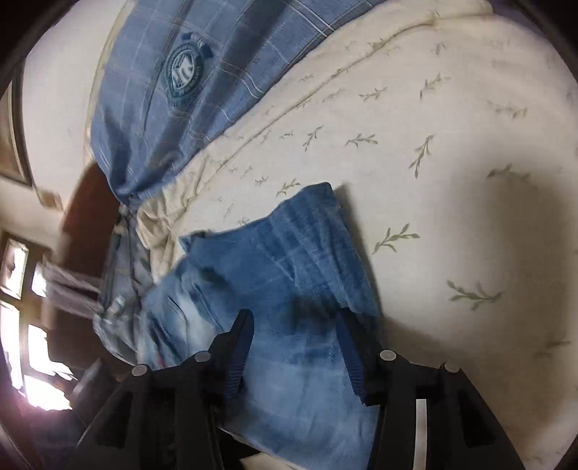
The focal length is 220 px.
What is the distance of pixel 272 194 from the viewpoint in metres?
0.199

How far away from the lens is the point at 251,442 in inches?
5.04

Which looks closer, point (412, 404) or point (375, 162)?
point (412, 404)

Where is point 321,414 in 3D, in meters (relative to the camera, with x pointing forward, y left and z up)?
(0.108, -0.017, -0.097)

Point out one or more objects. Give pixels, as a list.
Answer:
- bright window [36, 361]

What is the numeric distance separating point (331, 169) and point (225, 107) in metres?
0.310

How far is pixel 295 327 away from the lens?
0.130m

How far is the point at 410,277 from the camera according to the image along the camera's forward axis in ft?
0.323

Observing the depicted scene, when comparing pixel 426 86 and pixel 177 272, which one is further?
pixel 177 272

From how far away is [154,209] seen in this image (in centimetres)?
46.3

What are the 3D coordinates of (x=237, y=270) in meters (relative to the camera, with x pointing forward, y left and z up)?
(0.172, 0.044, -0.013)

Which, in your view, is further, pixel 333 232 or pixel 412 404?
pixel 333 232

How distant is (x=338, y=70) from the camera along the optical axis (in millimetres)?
170

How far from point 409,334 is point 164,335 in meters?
0.321

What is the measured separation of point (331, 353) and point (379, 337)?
2.9cm

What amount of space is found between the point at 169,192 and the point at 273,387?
20.24 inches

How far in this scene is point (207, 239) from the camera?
0.228 m

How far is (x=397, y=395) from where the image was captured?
0.055m
